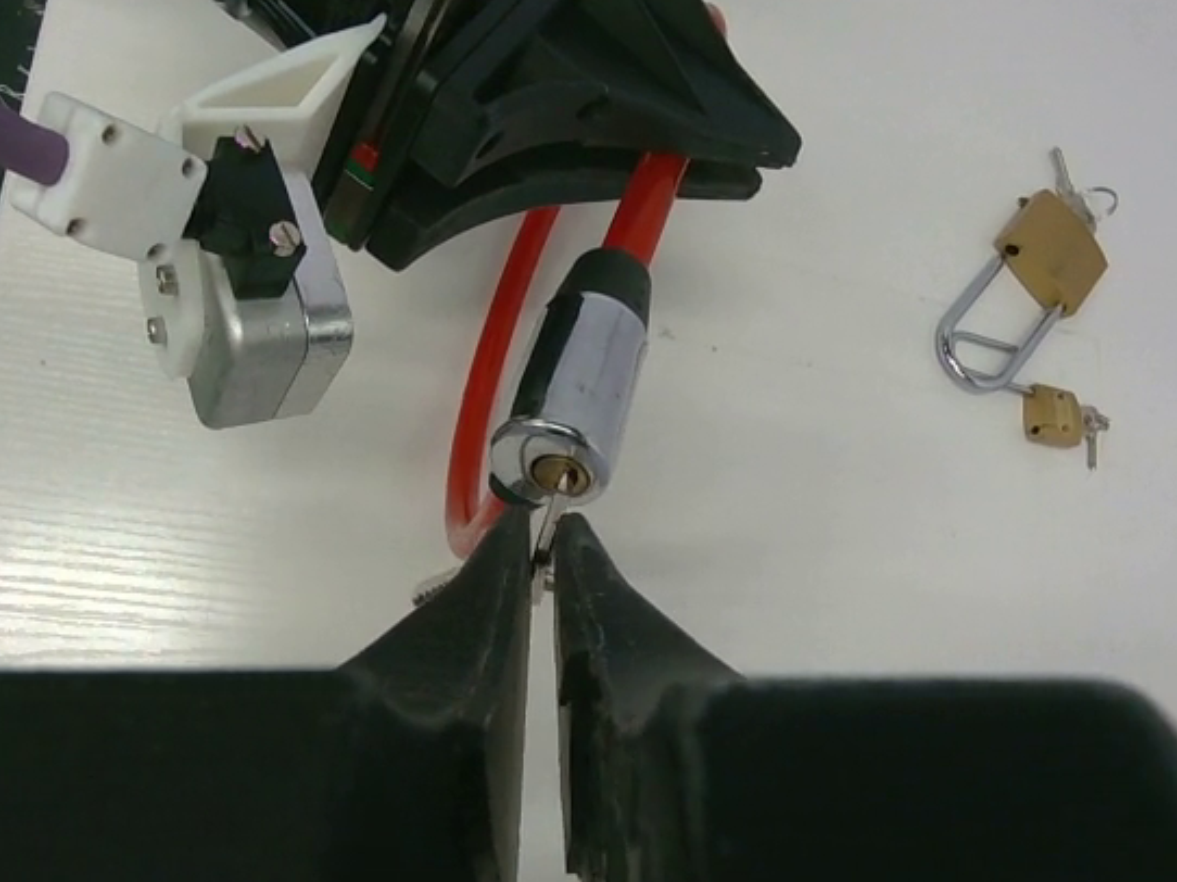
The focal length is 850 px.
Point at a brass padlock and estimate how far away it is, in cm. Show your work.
Position in the image: (1052, 413)
Endpoints: (1023, 417), (1082, 417)
Apparent size = 1082 - 1023 = 59 px
Physical size ≈ 3.1 cm
Distance from the camera = focal length × physical size / apparent size = 850 × 3.1 / 59 = 44.7 cm
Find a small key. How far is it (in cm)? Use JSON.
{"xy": [1095, 420], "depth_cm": 44.7}
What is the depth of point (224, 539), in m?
0.308
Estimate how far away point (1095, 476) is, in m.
0.449
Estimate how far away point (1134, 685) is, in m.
0.434
